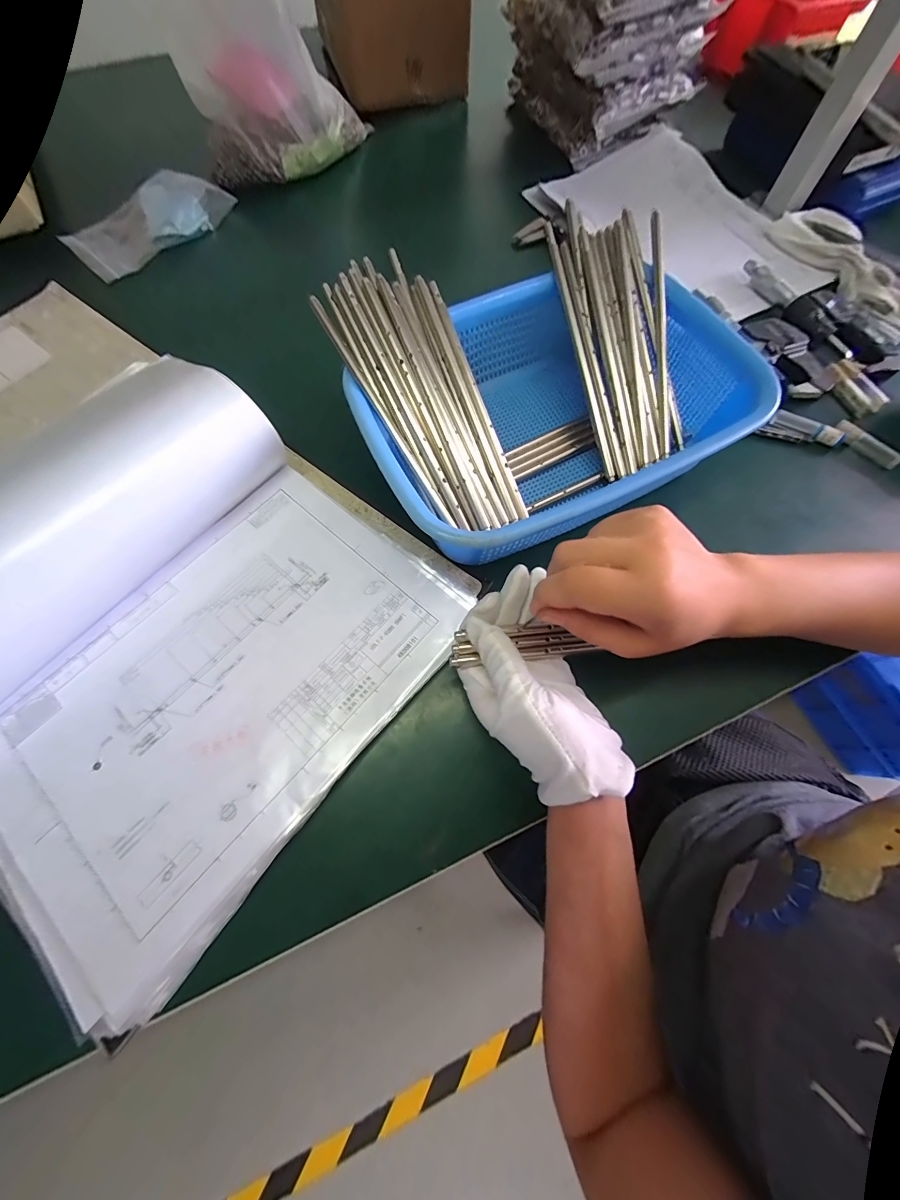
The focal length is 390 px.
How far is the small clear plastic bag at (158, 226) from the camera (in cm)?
46.8
